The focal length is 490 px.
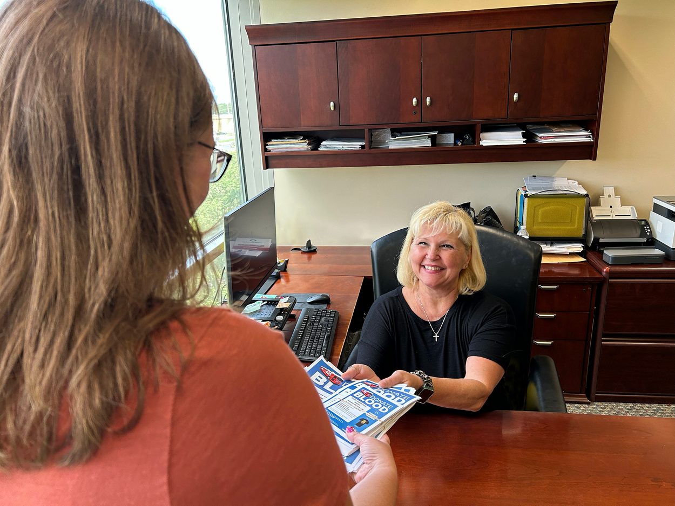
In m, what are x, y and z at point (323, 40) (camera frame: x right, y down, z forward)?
(-0.08, -1.15, 2.61)

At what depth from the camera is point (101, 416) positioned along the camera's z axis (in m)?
0.43

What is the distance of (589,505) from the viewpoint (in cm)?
98

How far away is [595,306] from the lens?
2.57m

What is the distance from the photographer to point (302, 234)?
11.0ft

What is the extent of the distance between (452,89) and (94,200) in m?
2.44

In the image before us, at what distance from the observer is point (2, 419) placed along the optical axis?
0.46 metres

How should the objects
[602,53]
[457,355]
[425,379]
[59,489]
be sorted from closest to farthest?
[59,489], [425,379], [457,355], [602,53]

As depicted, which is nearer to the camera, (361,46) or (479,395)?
(479,395)

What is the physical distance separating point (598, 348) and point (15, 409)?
2756 millimetres

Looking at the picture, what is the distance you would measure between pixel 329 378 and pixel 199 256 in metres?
0.80

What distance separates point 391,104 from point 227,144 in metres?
1.10

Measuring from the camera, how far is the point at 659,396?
263 centimetres

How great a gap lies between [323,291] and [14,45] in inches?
80.0

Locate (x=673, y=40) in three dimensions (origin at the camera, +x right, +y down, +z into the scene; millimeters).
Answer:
(1844, -1167, 2666)

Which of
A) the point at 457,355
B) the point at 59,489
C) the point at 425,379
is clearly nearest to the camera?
the point at 59,489

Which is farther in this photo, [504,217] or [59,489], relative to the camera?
[504,217]

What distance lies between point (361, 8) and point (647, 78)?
1684 mm

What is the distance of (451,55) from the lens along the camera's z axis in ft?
8.34

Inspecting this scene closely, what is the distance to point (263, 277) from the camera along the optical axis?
6.90 feet

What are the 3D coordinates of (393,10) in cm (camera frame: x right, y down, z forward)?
(33, -144, 287)

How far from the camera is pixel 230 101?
312 cm

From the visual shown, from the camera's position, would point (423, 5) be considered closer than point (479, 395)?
No
